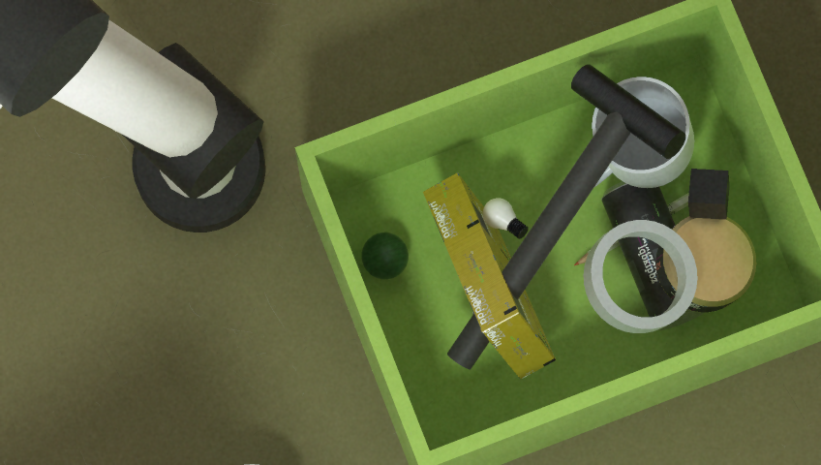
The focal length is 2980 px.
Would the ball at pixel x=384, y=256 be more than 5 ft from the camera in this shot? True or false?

True

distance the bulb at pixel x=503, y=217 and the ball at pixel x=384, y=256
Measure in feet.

0.4 ft

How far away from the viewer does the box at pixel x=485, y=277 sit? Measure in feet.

8.4 ft

